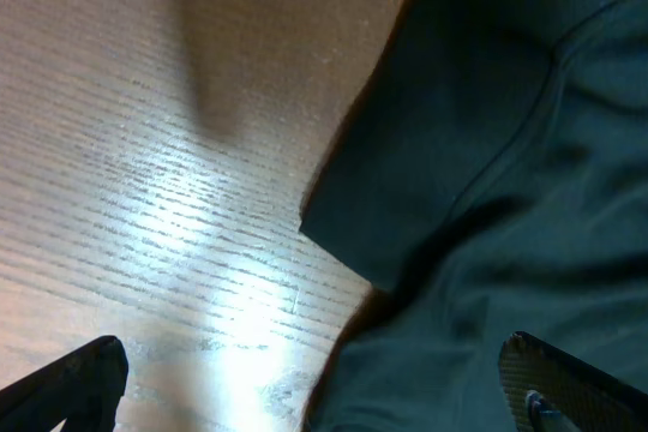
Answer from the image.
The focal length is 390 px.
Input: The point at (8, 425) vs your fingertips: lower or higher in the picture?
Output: Lower
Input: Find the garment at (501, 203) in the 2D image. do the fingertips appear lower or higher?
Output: Lower
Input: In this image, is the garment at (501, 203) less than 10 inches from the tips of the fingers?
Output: Yes
